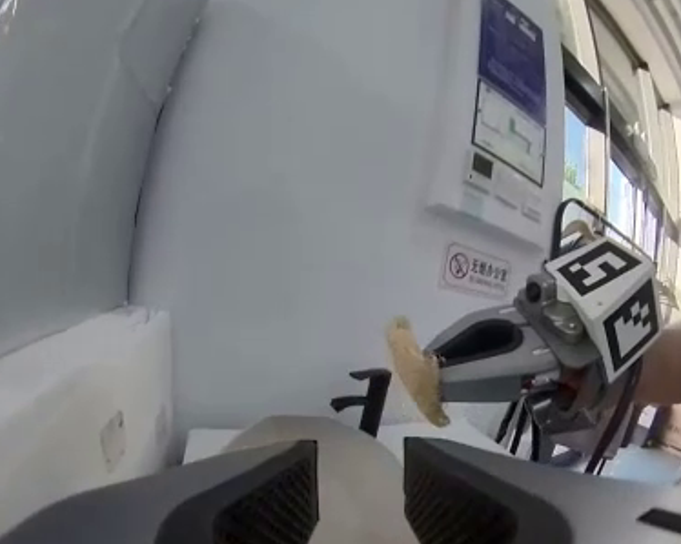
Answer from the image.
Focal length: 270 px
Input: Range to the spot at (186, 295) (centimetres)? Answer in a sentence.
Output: The range from the camera to the spot at (186, 295) is 48.8 cm.
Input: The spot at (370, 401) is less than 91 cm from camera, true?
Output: yes
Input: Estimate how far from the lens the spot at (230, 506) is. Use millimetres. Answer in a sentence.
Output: The spot at (230, 506) lies at roughly 51 mm from the camera.
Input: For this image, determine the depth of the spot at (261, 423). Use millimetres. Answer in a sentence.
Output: The spot at (261, 423) is at a depth of 425 mm.
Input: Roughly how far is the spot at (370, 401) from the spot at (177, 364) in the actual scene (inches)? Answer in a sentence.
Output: The spot at (177, 364) lies at a distance from the spot at (370, 401) of about 15.5 in.
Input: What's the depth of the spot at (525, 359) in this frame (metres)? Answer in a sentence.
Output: The z-distance from the camera to the spot at (525, 359) is 0.165 m.
